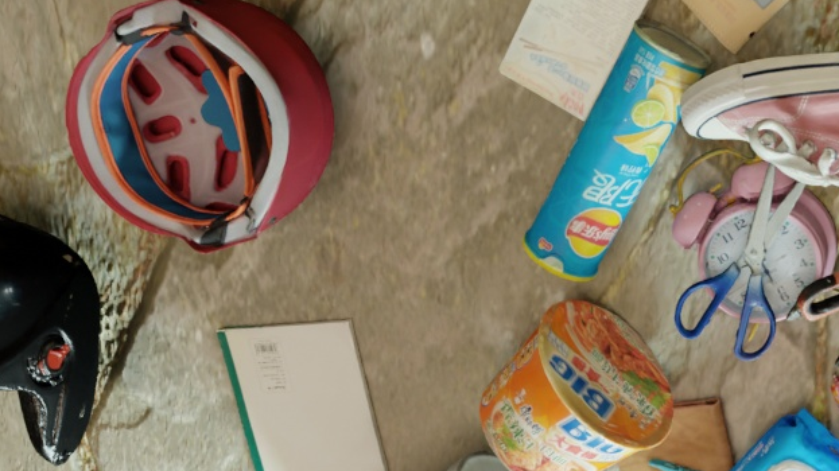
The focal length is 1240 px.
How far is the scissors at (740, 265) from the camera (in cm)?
99.4
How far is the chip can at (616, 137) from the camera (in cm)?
101.6
